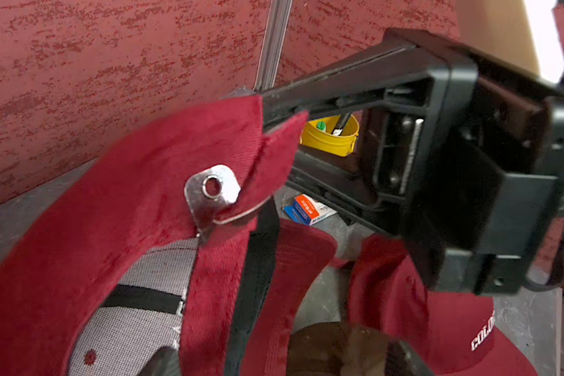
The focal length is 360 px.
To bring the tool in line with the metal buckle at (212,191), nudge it left.
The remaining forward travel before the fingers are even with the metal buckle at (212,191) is 0.04 metres.
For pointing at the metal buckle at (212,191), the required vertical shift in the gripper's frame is up.
